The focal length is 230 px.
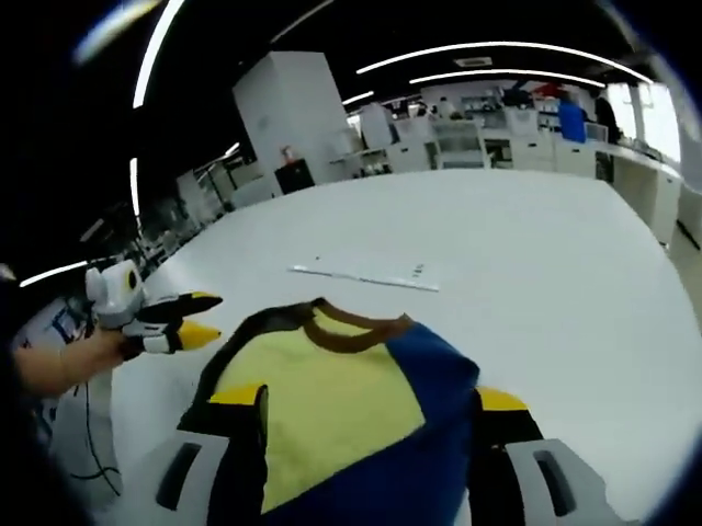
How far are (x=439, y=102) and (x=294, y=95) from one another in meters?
4.080

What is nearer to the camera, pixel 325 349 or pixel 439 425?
pixel 439 425

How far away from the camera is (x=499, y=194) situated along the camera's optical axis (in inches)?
17.74

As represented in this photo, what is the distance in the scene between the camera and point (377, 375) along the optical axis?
198 millimetres

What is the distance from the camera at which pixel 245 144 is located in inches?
103.56

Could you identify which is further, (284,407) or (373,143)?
(373,143)

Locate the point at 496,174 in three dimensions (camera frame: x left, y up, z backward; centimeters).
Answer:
(-40.2, 32.7, -57.0)

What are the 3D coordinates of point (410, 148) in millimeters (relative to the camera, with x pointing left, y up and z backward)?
(-430, 1229, -1856)

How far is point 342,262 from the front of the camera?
0.392 m

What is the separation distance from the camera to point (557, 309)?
187mm

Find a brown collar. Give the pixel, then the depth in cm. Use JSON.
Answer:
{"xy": [357, 329], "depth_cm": 25.1}

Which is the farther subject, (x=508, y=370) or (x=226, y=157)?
(x=226, y=157)

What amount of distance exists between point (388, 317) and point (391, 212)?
0.326 m

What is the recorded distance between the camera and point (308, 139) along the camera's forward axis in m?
2.314

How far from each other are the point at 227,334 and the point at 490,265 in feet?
1.336

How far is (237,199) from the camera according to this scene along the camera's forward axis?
6.036 feet

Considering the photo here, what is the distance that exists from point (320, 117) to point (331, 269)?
9.566ft

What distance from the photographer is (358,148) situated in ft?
7.322
